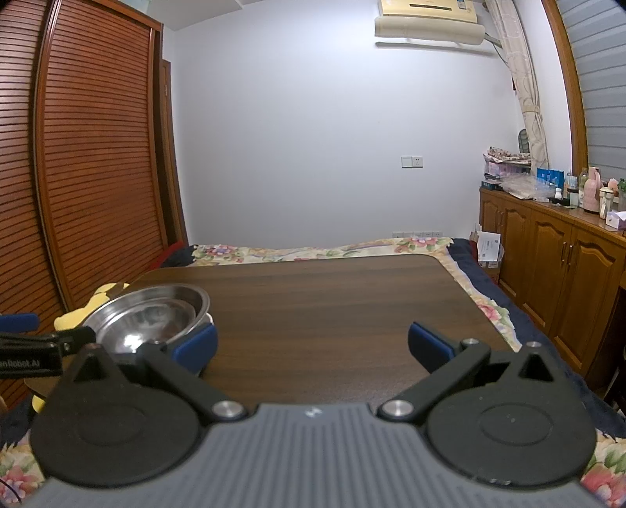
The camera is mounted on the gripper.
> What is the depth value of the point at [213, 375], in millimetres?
293 mm, roughly.
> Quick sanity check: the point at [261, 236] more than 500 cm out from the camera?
no
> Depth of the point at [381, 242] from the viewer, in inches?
Estimated at 61.4 in.
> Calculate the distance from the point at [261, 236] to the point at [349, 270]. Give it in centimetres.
The distance is about 192.5 cm.
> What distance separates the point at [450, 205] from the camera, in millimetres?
Approximately 2140 mm.
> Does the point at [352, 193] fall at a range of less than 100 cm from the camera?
no
